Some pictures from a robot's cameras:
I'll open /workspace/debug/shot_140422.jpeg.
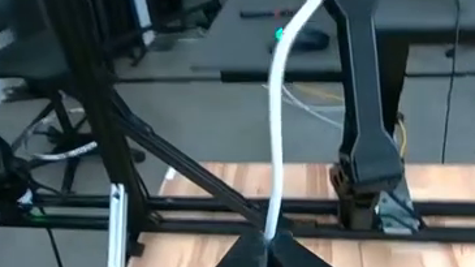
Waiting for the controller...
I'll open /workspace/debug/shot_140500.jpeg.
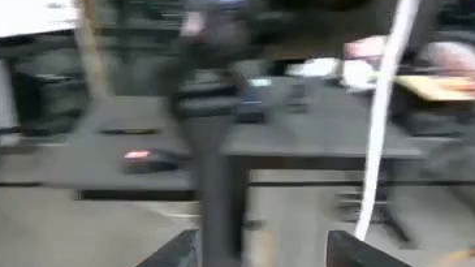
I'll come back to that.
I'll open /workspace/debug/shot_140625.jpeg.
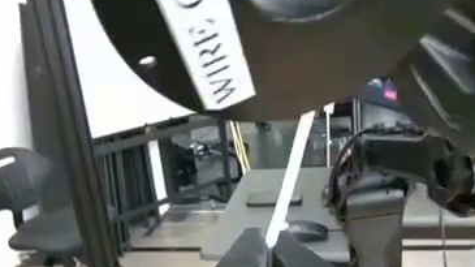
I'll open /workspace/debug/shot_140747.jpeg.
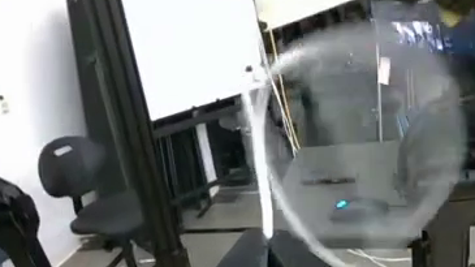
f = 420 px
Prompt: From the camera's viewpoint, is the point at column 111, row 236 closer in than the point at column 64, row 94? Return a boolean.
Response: true

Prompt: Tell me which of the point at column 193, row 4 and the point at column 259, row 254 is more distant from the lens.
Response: the point at column 193, row 4

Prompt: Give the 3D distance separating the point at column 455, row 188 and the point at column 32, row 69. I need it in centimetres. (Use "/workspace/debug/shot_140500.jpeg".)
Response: 321.6 cm

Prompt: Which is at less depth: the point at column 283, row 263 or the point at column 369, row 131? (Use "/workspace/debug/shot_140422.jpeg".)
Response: the point at column 283, row 263

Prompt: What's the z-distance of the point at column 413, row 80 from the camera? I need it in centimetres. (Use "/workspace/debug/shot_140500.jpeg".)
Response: 231.7 cm

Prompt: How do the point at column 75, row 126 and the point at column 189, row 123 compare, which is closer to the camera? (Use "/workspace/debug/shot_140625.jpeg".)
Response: the point at column 75, row 126

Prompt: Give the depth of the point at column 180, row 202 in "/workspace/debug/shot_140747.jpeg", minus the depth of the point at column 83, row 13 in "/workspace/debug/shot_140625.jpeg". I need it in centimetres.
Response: 42.8 cm

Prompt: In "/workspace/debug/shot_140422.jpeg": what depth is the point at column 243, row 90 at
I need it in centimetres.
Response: 270.3 cm

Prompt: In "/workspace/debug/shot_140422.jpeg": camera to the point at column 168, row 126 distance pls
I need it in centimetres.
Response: 243.2 cm

